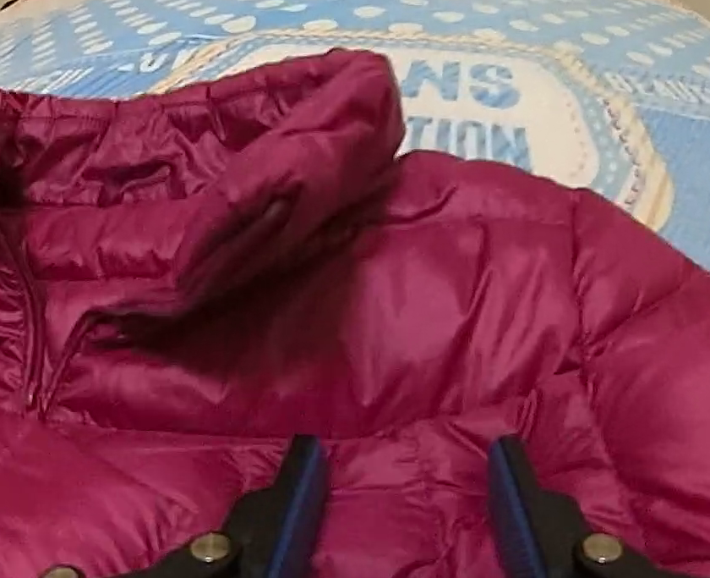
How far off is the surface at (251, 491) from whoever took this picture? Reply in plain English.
The surface at (251, 491) sits about 3.5 inches away.
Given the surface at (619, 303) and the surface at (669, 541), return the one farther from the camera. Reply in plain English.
The surface at (619, 303) is deeper.
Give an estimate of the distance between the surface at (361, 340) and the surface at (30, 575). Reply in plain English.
Best guess: 3.7 inches.
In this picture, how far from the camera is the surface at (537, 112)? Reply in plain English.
Depth: 10.6 inches.
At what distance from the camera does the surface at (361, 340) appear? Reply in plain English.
It's 4.9 inches away.
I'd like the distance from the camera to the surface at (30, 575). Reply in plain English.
It's about 3.0 inches away.
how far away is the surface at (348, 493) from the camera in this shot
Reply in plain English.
Its depth is about 4.2 inches.
